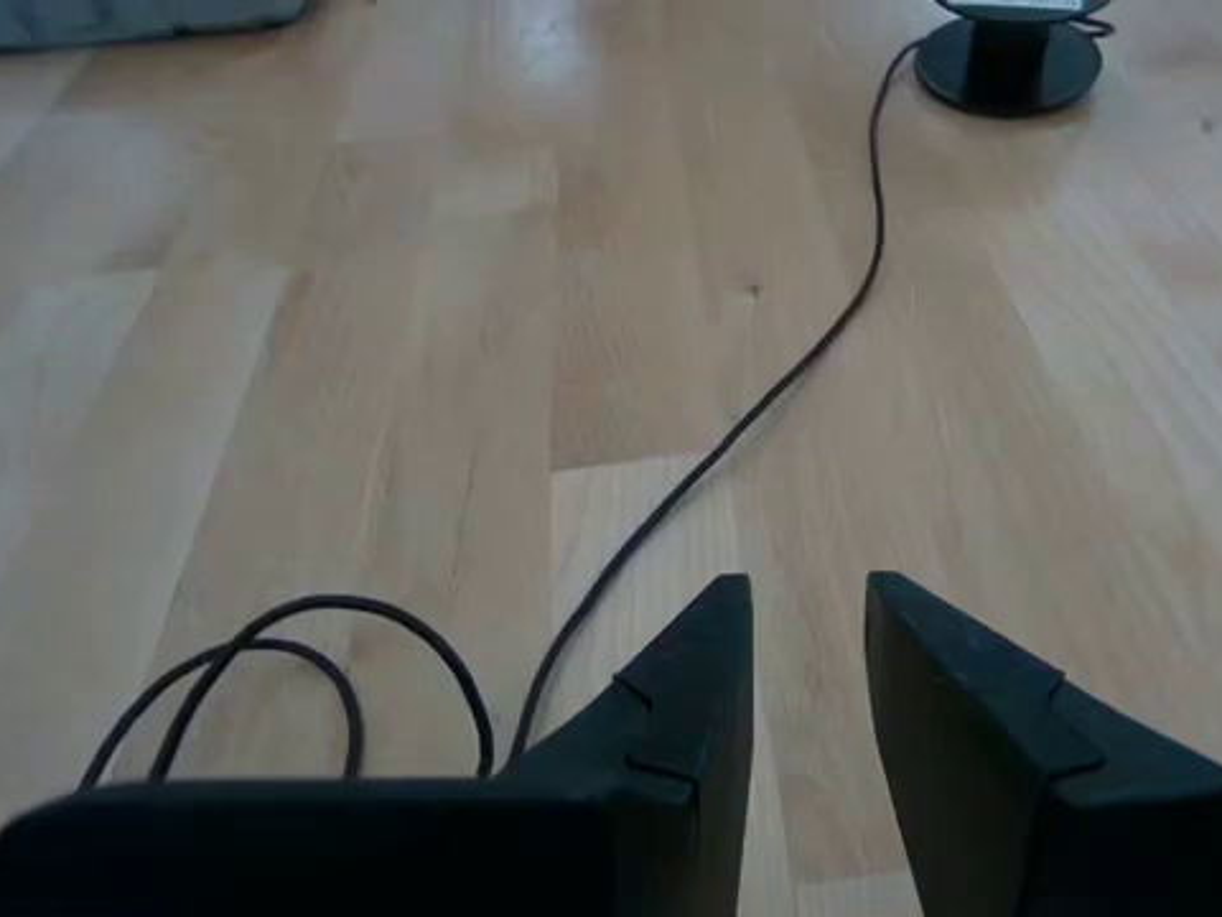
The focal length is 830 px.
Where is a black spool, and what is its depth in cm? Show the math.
Pixel: (1009, 62)
Edges: (917, 58), (1101, 58)
Size in the image = 1101 - 917 = 184 px
Real size ~ 7.0 cm
Depth = focal length * real size / size in the image = 830 * 7.0 / 184 = 31.6 cm
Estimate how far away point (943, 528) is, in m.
0.192
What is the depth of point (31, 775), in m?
0.165
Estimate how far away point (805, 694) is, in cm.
16.8
